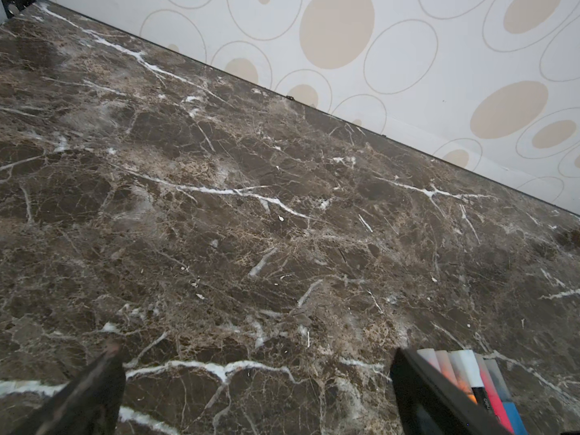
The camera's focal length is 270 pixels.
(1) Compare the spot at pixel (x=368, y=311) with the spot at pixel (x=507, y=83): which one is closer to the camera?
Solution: the spot at pixel (x=368, y=311)
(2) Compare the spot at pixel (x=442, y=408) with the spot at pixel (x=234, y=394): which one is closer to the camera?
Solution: the spot at pixel (x=442, y=408)
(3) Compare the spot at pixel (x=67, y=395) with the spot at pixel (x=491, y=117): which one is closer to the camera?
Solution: the spot at pixel (x=67, y=395)
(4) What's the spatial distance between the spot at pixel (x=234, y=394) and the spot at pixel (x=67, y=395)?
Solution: around 15.9 cm
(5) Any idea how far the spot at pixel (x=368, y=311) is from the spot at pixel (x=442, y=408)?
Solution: around 22.5 cm
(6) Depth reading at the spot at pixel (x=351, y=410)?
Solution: around 23.6 cm
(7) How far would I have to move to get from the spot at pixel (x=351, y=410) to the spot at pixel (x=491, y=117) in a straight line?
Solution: around 52.1 cm
